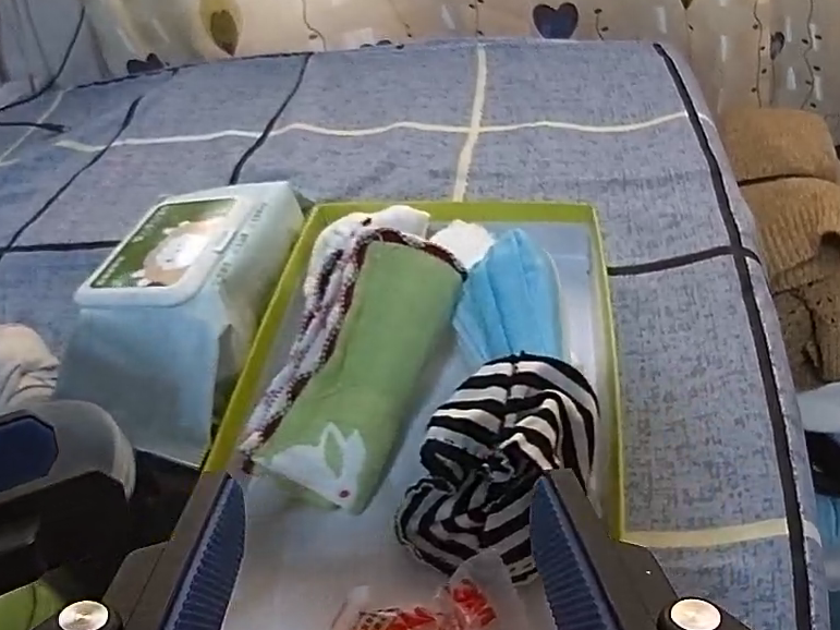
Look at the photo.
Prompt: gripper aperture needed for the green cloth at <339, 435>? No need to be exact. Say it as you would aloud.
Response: Four centimetres.

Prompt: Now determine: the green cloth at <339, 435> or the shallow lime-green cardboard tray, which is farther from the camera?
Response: The shallow lime-green cardboard tray.

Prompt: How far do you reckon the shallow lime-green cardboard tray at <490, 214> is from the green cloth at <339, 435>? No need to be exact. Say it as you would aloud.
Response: Sixteen centimetres.

